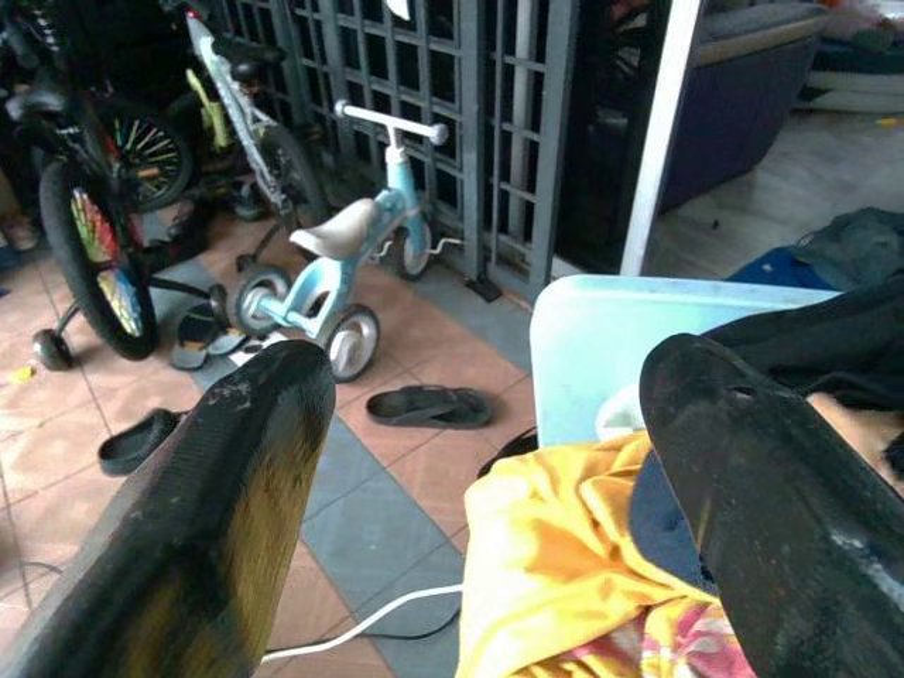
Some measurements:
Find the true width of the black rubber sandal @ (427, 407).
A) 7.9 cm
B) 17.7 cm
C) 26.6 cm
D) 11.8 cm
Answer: A
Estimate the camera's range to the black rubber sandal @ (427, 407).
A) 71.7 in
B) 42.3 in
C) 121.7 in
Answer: B
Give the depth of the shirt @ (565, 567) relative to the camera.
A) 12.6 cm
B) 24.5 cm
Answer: B
